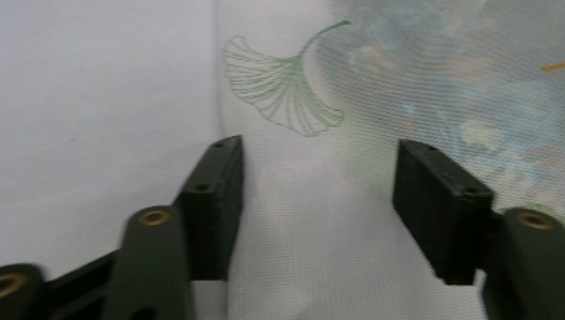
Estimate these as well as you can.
What is the depth value of the spot at (37,193)?
Options: 9 inches | 4 inches
=> 4 inches
Depth to the spot at (543,57), please.
Options: 5 inches | 8 inches | 12 inches | 19 inches
=> 5 inches
Camera distance of the spot at (132,63)?
Options: 5 inches | 10 inches | 3 inches
=> 5 inches
farther from camera: the spot at (174,100) or the spot at (462,259)?
Options: the spot at (174,100) | the spot at (462,259)
=> the spot at (174,100)
Could you estimate how far the spot at (375,22) is from the camera?
Options: 3 inches | 6 inches | 12 inches
=> 6 inches
Depth to the spot at (562,152), please.
Options: 8 inches | 5 inches | 3 inches | 2 inches
=> 5 inches
